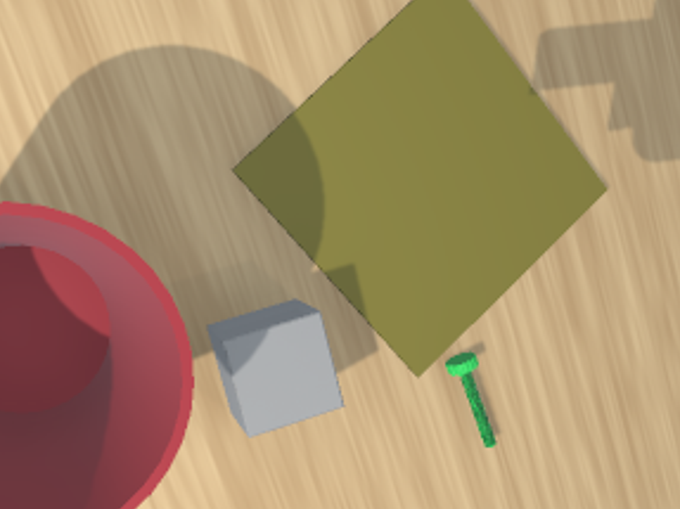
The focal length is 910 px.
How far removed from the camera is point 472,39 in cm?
33.5

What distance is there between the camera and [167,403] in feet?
0.776

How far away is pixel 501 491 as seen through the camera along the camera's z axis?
14.08 inches

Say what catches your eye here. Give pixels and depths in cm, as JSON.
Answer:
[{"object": "cube", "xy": [276, 365], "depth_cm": 29.1}, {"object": "tile", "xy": [422, 176], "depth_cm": 33.4}, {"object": "bolt", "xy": [465, 370], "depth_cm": 33.6}]

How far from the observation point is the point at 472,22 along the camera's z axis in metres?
0.334

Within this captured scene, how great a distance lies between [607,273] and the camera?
0.363m

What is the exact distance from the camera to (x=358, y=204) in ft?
1.074

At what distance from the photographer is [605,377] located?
36.7 centimetres
